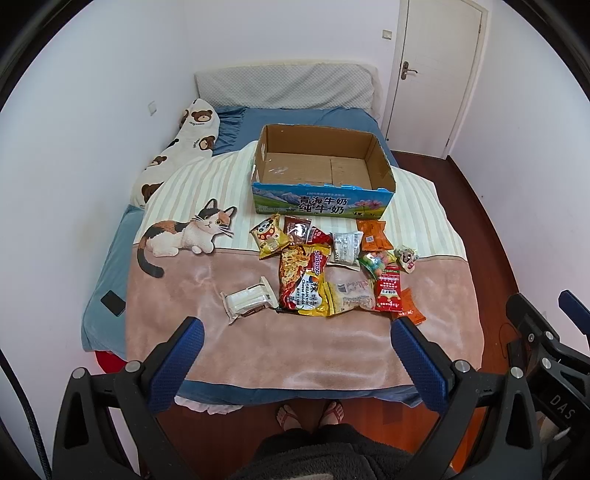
Question: The surface at [488, 229] vs the surface at [211, 71]: is the first one nearer the camera?
Answer: No

Question: how far away is the surface at [475, 266] from the camera in this shot
In m, please. Tell me briefly.
Answer: Looks like 1.22 meters.

Question: How far is the surface at [478, 245] from the surface at [476, 257], in m? Tell me briefly.
Answer: 0.13 meters

Question: How far do you reckon the surface at [211, 71] is from the surface at [381, 107], in m? Answer in a sentence.
Answer: They're about 1.24 meters apart.

Question: is the camera less than 0.6 meters away from the surface at [478, 245]
Answer: No

Question: For this image, determine the depth of the surface at [382, 84]. In m, please. Tell me briefly.
Answer: About 1.23 meters.

Question: quick q: the surface at [381, 107] under 0.8 meters from the cam?
Answer: No

Question: Any idea how far the surface at [382, 84] is from the surface at [475, 266], in m? Tell me briefly.
Answer: Close to 1.44 meters.

